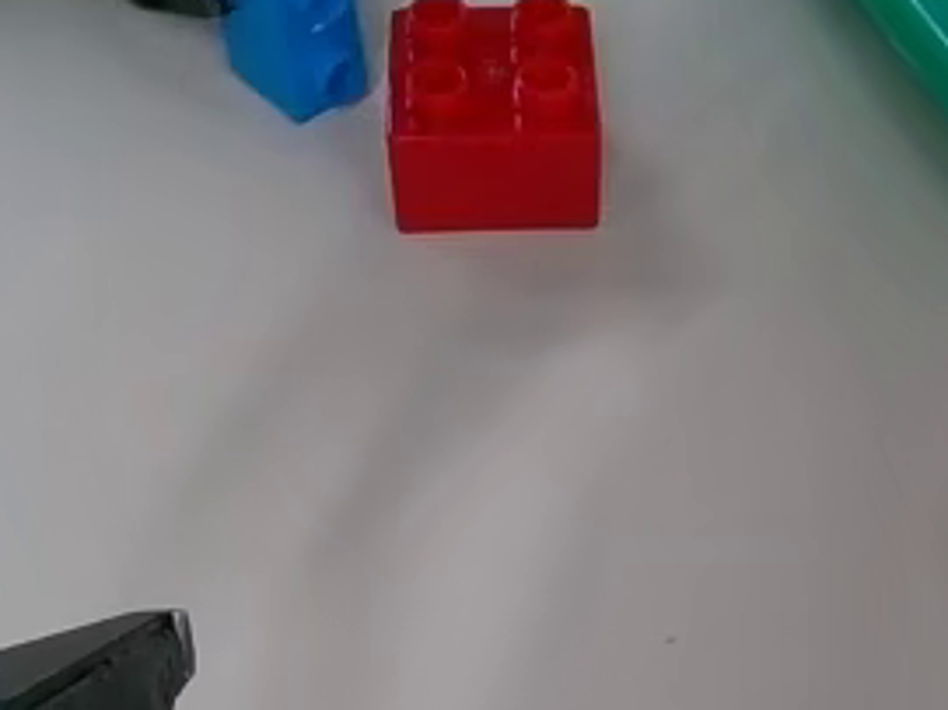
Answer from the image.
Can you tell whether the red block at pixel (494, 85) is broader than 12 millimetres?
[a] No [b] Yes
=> b
